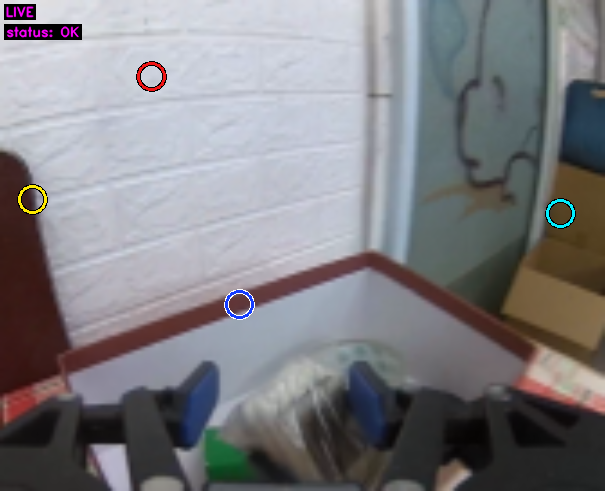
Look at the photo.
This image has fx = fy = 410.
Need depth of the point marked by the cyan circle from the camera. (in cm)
The range from the camera to the point marked by the cyan circle is 127.3 cm.
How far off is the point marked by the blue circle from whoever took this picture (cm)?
Looking through the camera, the point marked by the blue circle is about 29.8 cm away.
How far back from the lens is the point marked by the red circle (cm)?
The depth of the point marked by the red circle is 37.7 cm.
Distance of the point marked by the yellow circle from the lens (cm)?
The distance between the lens and the point marked by the yellow circle is 31.0 cm.
